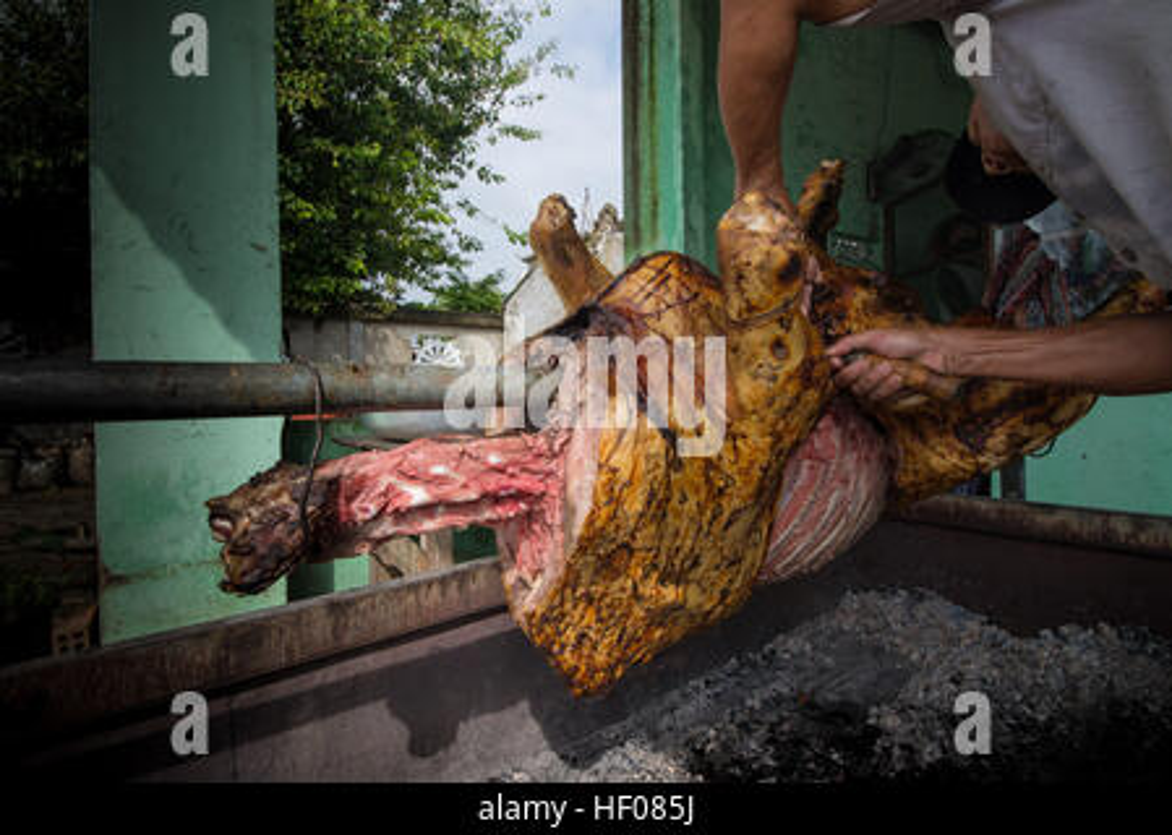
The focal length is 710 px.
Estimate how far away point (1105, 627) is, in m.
1.320
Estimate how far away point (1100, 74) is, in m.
0.812
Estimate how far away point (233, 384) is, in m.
0.892
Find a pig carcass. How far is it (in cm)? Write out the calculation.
Location: (664, 460)
Opposite edges: (225, 570), (1157, 303)
Apparent span = sqrt((1157 - 225)^2 + (570 - 303)^2) = 969 px
Actual span: about 140.0 cm
Depth = focal length * actual span / apparent span = 710 * 140.0 / 969 = 102.6 cm
